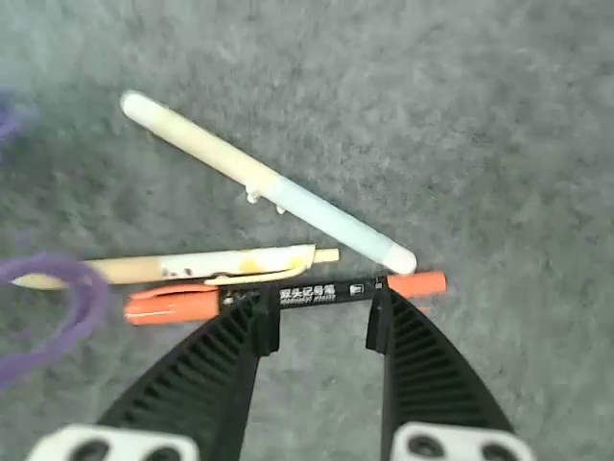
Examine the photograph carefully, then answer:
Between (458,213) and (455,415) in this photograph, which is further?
(458,213)

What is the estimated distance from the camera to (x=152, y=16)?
0.188 meters

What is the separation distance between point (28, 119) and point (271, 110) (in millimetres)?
107

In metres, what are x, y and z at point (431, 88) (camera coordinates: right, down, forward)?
(0.050, -0.062, 0.191)

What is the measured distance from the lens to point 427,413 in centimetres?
8.2

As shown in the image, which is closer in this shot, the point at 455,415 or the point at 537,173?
the point at 455,415

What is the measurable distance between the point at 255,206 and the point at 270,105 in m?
0.045

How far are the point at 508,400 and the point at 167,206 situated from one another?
18.1 cm

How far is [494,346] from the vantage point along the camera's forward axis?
200 millimetres

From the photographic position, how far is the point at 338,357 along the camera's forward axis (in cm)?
20.0

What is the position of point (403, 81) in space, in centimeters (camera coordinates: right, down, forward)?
(3.8, -6.6, 19.1)

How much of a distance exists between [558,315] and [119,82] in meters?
0.223

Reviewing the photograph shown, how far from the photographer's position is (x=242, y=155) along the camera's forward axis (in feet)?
0.606

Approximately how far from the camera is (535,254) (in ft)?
0.644

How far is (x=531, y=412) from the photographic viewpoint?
0.204 metres

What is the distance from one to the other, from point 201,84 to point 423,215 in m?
0.114

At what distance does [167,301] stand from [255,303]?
8.3 centimetres

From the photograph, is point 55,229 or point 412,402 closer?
point 412,402

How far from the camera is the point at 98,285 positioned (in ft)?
0.635

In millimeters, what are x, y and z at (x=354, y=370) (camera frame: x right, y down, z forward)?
(17, 64, 201)

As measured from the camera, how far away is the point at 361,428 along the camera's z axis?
0.204m
